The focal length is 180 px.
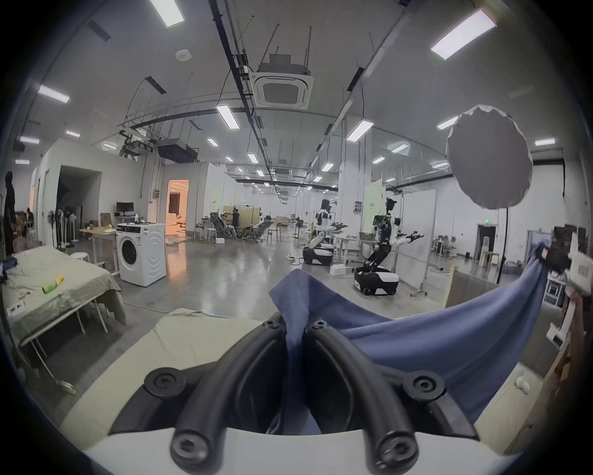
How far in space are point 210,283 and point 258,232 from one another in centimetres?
406.1

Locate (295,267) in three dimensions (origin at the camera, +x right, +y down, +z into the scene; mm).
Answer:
(-34, 649, 3934)

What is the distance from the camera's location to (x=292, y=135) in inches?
256.01

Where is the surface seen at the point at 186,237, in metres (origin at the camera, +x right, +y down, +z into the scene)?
(-4.285, -0.040, 5.990)

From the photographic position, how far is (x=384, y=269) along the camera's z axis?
2.74 m

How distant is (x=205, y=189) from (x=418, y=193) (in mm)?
6849

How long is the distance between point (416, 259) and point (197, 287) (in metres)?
3.69

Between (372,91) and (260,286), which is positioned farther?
(372,91)

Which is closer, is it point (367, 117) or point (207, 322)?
point (207, 322)

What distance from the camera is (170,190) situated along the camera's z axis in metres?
6.18

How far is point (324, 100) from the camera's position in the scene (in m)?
4.67

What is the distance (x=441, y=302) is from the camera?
2.15m

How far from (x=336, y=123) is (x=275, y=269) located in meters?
4.79

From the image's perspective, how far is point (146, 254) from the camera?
1.80 meters

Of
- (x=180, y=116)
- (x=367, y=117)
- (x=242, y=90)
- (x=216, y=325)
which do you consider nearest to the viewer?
(x=216, y=325)

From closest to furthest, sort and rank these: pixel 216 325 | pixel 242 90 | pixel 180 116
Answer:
pixel 216 325
pixel 242 90
pixel 180 116

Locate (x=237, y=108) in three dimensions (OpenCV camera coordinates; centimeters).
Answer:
(-148.7, -326.0, 345.6)

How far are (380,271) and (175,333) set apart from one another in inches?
111.42

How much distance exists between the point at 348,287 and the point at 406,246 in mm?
1477

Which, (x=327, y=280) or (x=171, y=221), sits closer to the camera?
(x=327, y=280)

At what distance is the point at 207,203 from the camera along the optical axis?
635.3cm

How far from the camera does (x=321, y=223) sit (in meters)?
4.08

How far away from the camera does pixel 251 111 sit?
12.243 ft
